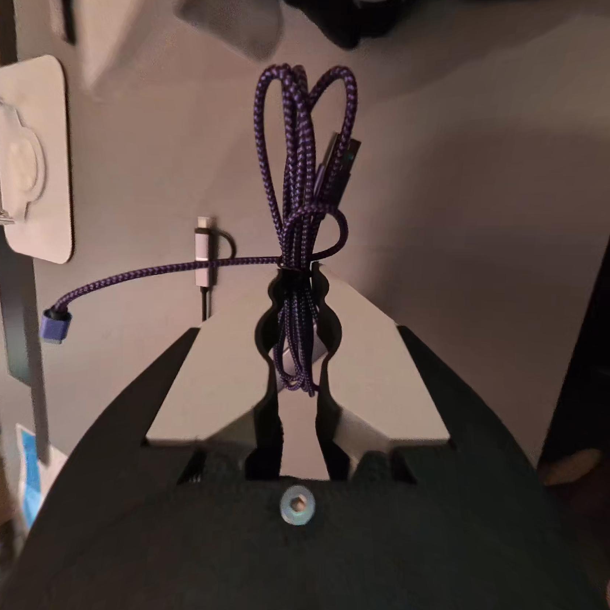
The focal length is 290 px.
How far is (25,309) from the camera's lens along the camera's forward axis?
0.428 meters

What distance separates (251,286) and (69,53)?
0.323 m

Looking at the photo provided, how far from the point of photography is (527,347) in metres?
0.167

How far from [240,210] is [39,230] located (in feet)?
1.043

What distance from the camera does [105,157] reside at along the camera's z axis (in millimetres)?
299

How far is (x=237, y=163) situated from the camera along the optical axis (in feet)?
0.758

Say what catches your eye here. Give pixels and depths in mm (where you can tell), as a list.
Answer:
- grey bar (289, 363)
- bundled purple braided cable (302, 177)
- blue connector (55, 325): 128 mm

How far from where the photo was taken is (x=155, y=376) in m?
0.077

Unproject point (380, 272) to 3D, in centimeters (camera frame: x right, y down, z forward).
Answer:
(5.0, -2.2, 19.6)

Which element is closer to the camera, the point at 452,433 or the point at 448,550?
the point at 448,550

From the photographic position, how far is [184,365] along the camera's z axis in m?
0.081

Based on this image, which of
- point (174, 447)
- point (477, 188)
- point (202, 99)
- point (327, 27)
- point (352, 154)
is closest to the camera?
point (174, 447)

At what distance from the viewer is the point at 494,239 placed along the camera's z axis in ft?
0.544

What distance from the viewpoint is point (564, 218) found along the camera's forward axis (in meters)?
0.151

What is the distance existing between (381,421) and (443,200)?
0.152m

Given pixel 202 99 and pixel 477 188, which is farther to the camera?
pixel 202 99

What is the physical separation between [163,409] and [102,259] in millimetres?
333

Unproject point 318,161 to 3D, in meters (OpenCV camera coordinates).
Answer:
(0.009, -0.100, 0.202)
